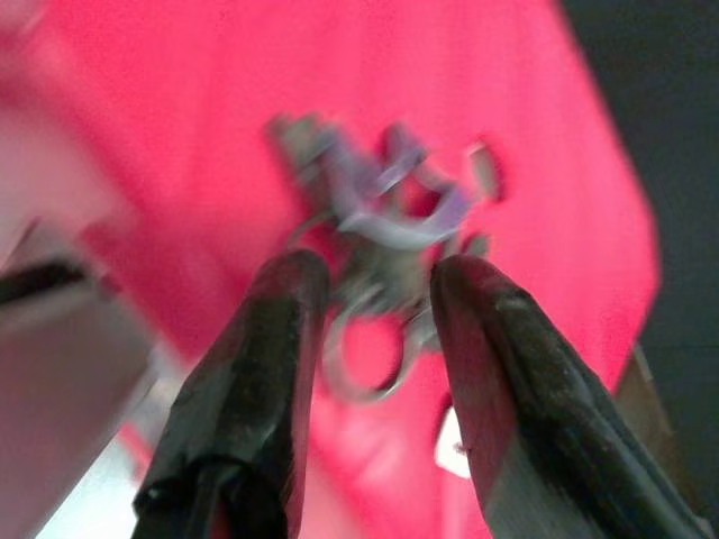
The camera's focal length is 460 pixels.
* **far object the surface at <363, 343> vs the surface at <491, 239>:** The surface at <491, 239>
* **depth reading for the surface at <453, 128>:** 16.9 centimetres
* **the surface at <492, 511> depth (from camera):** 6.6 centimetres
